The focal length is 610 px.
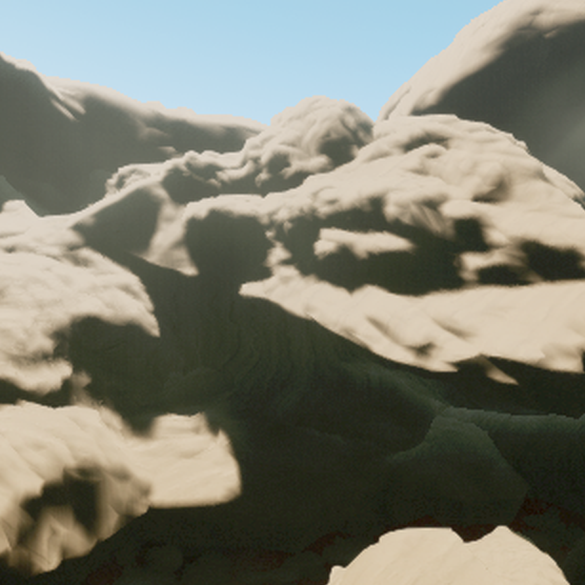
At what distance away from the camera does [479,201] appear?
3503 centimetres

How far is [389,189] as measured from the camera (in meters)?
35.4

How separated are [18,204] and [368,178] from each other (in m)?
25.4

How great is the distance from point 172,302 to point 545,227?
2199 centimetres

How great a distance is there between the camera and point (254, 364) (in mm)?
37271

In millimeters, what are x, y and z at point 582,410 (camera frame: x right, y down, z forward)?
(10886, 4661, 25177)

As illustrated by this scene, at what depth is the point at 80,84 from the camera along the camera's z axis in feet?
220

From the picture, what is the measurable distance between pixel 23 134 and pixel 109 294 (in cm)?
3140

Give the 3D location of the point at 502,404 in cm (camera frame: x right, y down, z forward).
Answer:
(871, 492, 2745)

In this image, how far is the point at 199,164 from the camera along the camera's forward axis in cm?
4797

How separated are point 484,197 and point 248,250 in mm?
14299

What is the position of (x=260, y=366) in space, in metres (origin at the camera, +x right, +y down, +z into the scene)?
(-2.17, 4.61, 37.01)

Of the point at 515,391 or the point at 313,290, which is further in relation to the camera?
the point at 313,290

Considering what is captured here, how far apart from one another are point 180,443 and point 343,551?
1101cm

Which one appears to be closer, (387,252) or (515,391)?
(515,391)

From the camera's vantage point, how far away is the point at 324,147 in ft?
151

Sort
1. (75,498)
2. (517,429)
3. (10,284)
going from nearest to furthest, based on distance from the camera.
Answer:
(75,498)
(10,284)
(517,429)

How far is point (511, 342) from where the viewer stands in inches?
1005

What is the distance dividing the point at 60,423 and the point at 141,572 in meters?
7.54

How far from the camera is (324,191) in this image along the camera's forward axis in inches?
1496

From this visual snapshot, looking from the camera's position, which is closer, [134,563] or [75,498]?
[75,498]

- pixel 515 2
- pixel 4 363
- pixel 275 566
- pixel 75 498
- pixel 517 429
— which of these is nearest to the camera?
pixel 75 498

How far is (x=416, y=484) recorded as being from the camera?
38369mm
